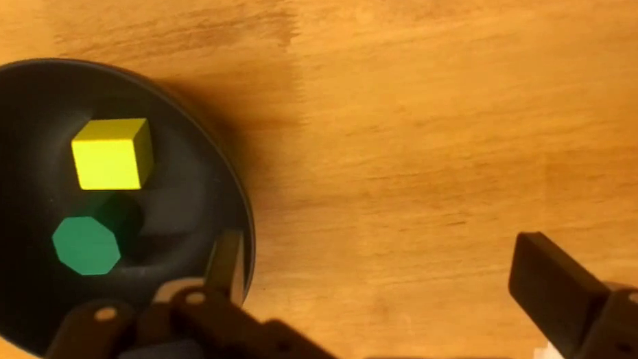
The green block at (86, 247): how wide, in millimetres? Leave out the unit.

32

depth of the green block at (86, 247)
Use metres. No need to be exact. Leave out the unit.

0.28

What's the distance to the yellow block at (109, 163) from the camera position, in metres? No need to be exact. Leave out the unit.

0.27

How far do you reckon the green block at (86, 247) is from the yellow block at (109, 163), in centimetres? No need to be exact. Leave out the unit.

5

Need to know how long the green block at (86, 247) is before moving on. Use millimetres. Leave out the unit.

52

